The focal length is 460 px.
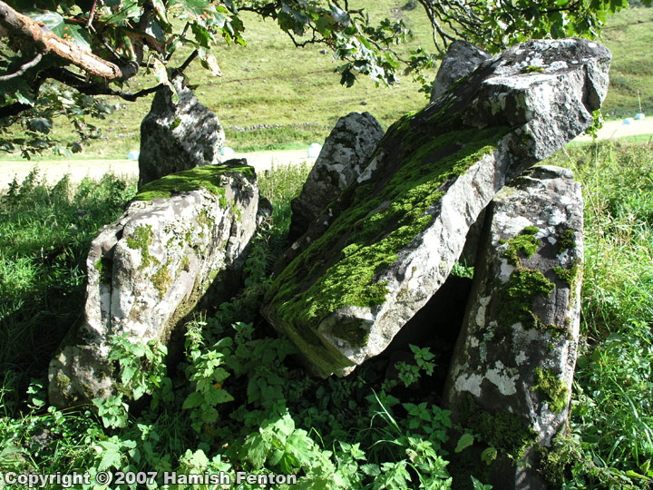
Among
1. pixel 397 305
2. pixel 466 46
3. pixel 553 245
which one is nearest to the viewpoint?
pixel 397 305

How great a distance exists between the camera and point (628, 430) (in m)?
2.97

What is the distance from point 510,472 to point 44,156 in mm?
22581

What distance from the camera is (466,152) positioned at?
357cm

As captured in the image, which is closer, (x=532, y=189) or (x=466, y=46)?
(x=532, y=189)

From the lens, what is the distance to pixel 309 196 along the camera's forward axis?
596 cm

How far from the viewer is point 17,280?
4.80m

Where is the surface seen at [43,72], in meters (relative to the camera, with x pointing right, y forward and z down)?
(-1.94, 3.17, -1.19)

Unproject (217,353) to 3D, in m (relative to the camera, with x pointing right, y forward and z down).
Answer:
(-0.80, 3.39, 0.80)

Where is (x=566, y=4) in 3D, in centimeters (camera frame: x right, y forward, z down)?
(267, 514, -267)

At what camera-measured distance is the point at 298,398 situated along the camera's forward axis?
3342 millimetres

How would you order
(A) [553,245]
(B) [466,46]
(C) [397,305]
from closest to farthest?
(C) [397,305]
(A) [553,245]
(B) [466,46]

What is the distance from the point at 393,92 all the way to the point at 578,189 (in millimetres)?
50599

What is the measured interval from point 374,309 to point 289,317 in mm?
739

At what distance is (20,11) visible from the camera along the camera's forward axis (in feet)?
7.41

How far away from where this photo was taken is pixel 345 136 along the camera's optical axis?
607 cm

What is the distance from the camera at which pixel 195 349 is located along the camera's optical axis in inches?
139

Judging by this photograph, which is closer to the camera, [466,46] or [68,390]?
[68,390]

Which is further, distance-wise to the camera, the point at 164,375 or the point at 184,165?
the point at 184,165

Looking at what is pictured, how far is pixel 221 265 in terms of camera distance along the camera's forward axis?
4551 millimetres

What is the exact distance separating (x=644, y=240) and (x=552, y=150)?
2142mm

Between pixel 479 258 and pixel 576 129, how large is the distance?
1.23 metres

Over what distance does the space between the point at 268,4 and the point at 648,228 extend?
4.75 metres
